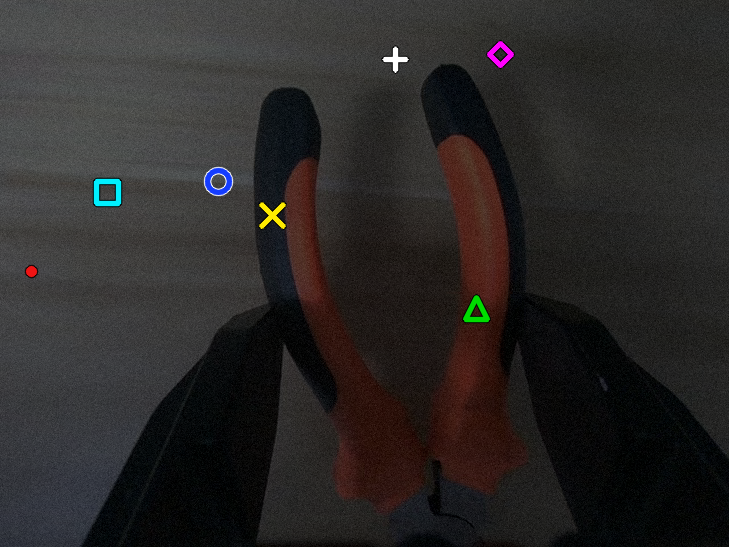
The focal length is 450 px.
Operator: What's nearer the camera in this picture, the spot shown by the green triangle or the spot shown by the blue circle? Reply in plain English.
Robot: Between the spot shown by the blue circle and the spot shown by the green triangle, the nearer to the camera turns out to be the spot shown by the green triangle.
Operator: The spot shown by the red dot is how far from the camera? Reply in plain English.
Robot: The camera is separated from the spot shown by the red dot by 12.3 cm.
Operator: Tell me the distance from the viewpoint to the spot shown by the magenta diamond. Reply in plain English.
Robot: From the lens, the spot shown by the magenta diamond is about 14.7 cm away.
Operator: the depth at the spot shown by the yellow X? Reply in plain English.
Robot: The spot shown by the yellow X appears at a camera distance of 9.0 cm.
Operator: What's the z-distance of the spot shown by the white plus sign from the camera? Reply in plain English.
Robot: The estimated depth of the spot shown by the white plus sign from the camera is 14.5 cm.
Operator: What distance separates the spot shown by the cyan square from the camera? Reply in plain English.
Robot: The depth of the spot shown by the cyan square is 13.1 cm.
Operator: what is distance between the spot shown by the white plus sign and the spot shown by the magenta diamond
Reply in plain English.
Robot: The spot shown by the white plus sign and the spot shown by the magenta diamond sit about 3.5 cm from each other.
